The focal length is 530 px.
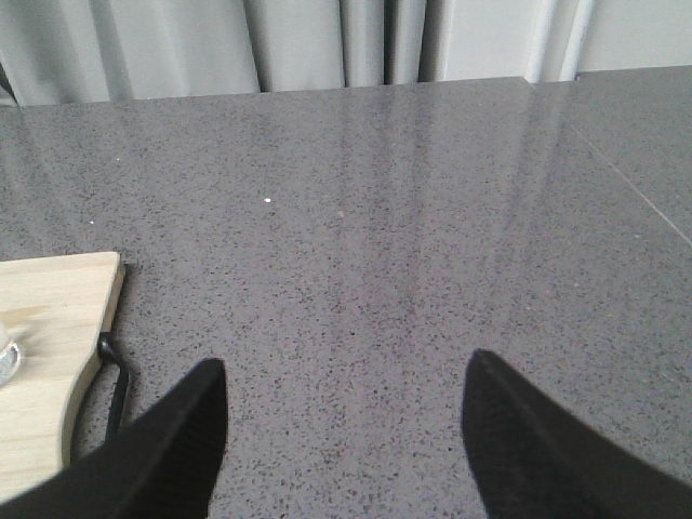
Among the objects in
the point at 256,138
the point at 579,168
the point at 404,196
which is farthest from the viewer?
the point at 256,138

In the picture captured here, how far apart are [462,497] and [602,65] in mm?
647

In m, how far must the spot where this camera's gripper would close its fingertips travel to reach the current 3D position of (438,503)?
0.196

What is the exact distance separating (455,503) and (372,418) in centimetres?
6.5

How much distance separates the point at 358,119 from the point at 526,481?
571 mm

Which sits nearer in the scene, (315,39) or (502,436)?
(502,436)

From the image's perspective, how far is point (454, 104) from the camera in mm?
653

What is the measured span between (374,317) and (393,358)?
3.9 centimetres

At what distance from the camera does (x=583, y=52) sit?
2.315ft

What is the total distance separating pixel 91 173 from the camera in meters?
0.533

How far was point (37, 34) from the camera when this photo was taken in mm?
612

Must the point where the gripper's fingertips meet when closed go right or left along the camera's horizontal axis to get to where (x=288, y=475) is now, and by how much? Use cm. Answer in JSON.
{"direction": "left", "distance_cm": 3.4}

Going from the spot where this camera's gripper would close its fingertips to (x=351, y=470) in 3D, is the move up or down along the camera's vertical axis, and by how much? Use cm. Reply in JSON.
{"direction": "down", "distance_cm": 9.1}

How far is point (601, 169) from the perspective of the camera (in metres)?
0.534

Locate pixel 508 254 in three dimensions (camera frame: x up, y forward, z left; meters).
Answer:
(-0.005, 0.434, -0.130)

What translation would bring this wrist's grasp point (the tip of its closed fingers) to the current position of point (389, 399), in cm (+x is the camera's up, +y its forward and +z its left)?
(-6.2, 21.1, -2.4)

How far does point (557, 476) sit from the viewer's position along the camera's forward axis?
73mm

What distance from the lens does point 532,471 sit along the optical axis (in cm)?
8.2

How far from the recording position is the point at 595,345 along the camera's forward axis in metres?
0.360

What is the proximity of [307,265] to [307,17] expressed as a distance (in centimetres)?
35.6

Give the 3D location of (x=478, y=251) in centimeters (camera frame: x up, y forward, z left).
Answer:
(-0.2, 43.7, -10.6)

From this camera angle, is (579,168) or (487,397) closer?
(487,397)

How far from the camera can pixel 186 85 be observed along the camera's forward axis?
0.666 m

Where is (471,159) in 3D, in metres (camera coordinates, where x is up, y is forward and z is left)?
(0.092, 0.551, -0.127)

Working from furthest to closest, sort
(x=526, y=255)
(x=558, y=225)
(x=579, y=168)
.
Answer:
1. (x=579, y=168)
2. (x=558, y=225)
3. (x=526, y=255)

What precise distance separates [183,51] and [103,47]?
0.098 metres
